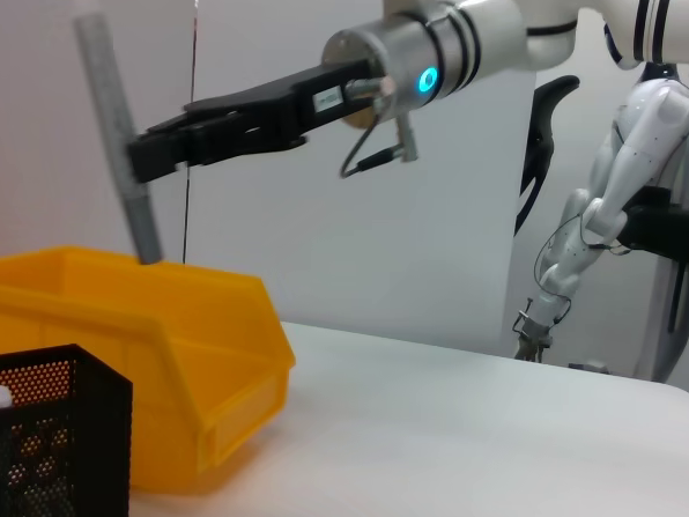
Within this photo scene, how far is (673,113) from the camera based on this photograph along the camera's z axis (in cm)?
173.5

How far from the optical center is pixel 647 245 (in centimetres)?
191.4

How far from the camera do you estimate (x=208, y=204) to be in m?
0.859

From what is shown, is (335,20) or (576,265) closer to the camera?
(335,20)

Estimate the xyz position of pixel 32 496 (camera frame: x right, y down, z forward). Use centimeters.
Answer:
(-13.7, 10.5, 31.1)

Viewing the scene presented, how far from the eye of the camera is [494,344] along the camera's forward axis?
2.695ft

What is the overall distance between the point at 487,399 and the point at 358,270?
244 mm

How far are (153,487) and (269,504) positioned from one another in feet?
0.243

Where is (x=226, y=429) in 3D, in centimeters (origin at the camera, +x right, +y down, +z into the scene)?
(-7.4, 10.7, 43.9)

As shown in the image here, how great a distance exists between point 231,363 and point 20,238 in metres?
0.225

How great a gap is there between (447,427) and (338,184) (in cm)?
34.0

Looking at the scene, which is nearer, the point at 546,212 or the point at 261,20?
the point at 261,20

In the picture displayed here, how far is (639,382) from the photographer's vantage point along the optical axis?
0.749 m

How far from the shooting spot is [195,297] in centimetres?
54.2

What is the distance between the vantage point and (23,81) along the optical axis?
599 mm

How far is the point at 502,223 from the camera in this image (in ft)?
2.611

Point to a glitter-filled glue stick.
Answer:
(117,138)

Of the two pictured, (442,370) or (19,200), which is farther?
(442,370)
